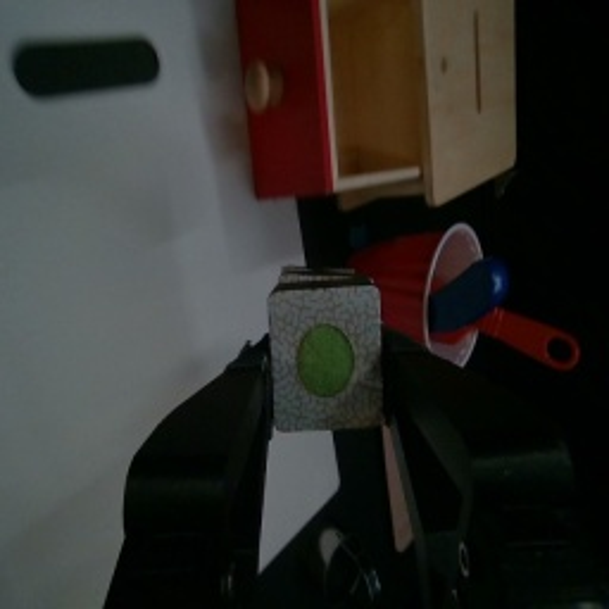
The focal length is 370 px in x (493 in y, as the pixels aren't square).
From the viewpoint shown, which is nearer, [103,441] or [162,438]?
[162,438]

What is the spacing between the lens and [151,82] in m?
0.235

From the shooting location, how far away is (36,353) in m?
0.206

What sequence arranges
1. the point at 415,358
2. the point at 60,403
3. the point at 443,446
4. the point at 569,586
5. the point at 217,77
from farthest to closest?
the point at 217,77
the point at 60,403
the point at 415,358
the point at 443,446
the point at 569,586

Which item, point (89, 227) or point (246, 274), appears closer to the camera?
point (89, 227)

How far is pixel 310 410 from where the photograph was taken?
11.8 centimetres

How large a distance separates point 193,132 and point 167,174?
31 mm

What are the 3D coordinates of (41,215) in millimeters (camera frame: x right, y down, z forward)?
(-145, -37, 202)

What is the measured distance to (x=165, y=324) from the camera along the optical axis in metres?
0.259

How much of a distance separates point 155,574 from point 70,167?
0.663 feet

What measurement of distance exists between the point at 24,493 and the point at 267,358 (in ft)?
0.603

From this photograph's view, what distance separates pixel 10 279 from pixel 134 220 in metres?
0.070

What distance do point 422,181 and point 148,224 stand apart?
20.1 centimetres

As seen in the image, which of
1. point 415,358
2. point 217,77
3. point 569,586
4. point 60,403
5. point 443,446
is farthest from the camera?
point 217,77

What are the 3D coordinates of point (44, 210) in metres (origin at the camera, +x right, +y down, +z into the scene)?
(-0.144, -0.039, 0.202)

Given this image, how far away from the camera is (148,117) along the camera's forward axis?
23.6cm

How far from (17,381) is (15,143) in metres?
0.095

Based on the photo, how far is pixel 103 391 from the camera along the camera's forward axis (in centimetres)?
23.4

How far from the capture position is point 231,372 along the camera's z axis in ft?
0.355

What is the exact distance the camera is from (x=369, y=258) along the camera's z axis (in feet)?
1.211

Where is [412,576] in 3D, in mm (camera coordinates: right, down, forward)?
(154, 296, 538)

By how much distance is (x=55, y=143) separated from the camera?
0.203 meters
